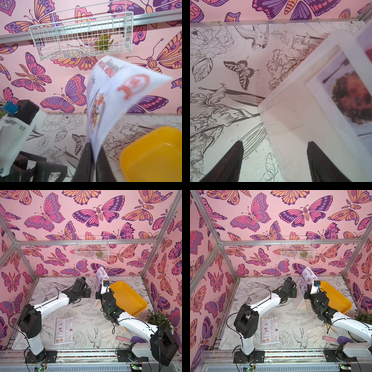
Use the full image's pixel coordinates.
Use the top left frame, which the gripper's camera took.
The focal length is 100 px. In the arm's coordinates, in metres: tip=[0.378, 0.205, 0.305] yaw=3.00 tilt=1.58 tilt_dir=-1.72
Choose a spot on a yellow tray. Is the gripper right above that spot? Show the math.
Yellow tray: pixel (170, 158)
Spot straight below the gripper: (93, 148)
Error right in the picture ≈ 0.224 m
Error up in the picture ≈ 0.151 m (as if seen from straight overhead; perspective puts the point's pixel below the landing spot)
Picture right, in the arm's axes = (cos(yaw), sin(yaw)) = (cos(3.00), sin(3.00)) = (-0.990, 0.141)
Picture up, in the arm's axes = (-sin(yaw), cos(yaw)) = (-0.141, -0.990)
Move = error right × picture right + error up × picture up = 0.224 × (-0.990, 0.141) + 0.151 × (-0.141, -0.990) = (-0.243, -0.118) m
Target = tip + move = (0.378, 0.205) + (-0.243, -0.118) = (0.135, 0.087) m
Distance to move = √((-0.243)² + (-0.118)²) = 0.270 m
Lined up (within 0.02 m)? 0.270 ≥ 0.02, so no
